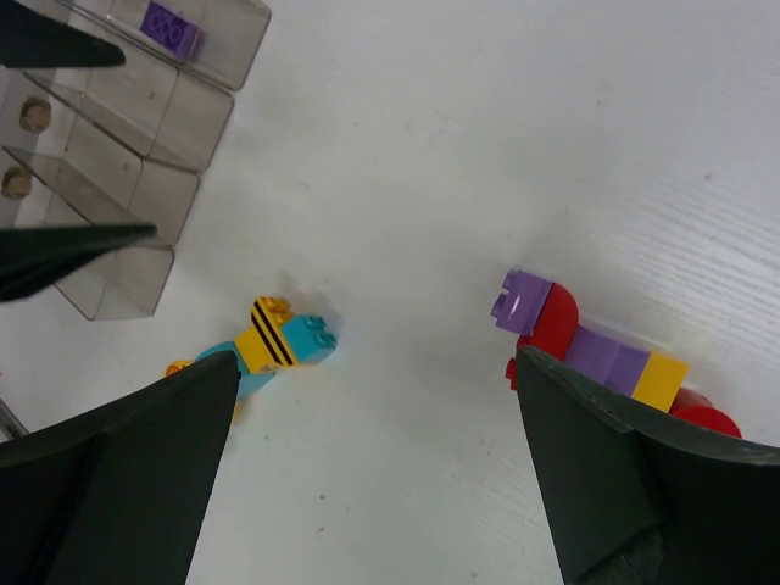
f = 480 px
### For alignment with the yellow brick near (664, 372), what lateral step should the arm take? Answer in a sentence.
My estimate is 5.6 inches to the right.

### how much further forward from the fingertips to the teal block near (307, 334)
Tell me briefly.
Something like 4.9 inches.

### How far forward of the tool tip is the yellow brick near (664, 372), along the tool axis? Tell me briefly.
Approx. 1.7 inches.

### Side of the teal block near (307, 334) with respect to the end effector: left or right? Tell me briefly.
Confirmed: left.

